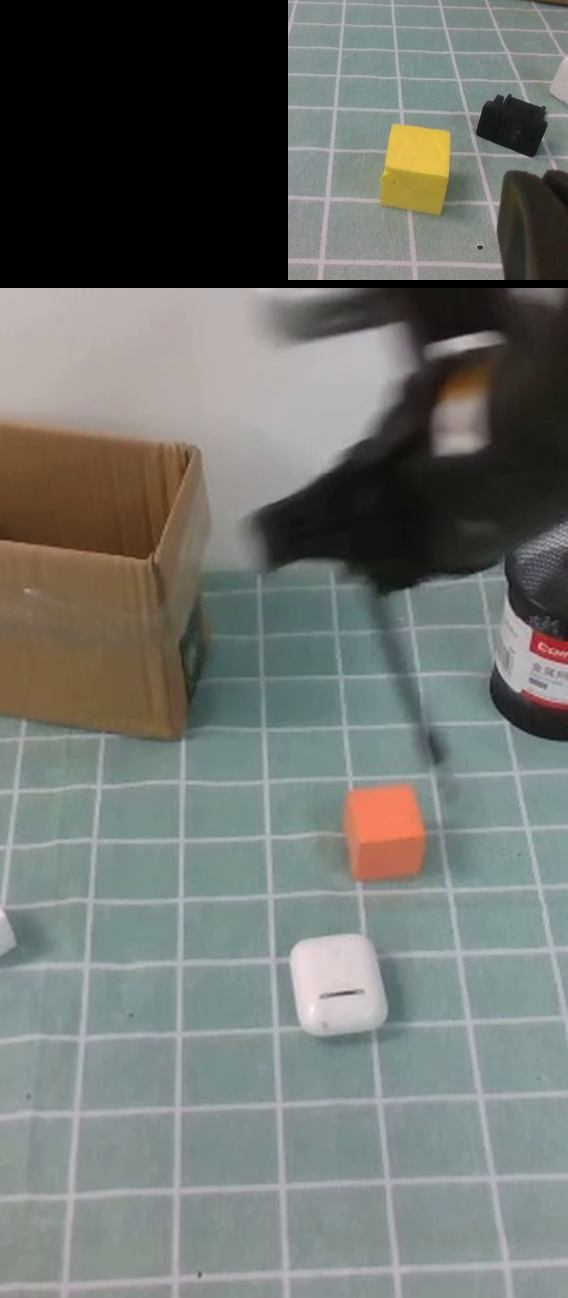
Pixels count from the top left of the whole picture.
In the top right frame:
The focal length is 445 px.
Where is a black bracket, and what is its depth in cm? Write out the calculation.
Location: (511, 126)
Edge pixels: (504, 147), (520, 99)
Size in pixels = sqrt((520 - 504)**2 + (147 - 99)**2) = 51 px
Actual size ~ 3.3 cm
Depth = focal length * actual size / size in pixels = 445 * 3.3 / 51 = 28.8 cm
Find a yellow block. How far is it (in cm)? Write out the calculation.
Location: (416, 167)
Edge pixels: (409, 210), (424, 127)
Size in pixels = sqrt((424 - 409)**2 + (210 - 127)**2) = 84 px
Actual size ~ 4.8 cm
Depth = focal length * actual size / size in pixels = 445 * 4.8 / 84 = 25.4 cm
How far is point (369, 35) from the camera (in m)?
0.41
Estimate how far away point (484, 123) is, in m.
0.30
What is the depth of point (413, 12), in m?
0.44
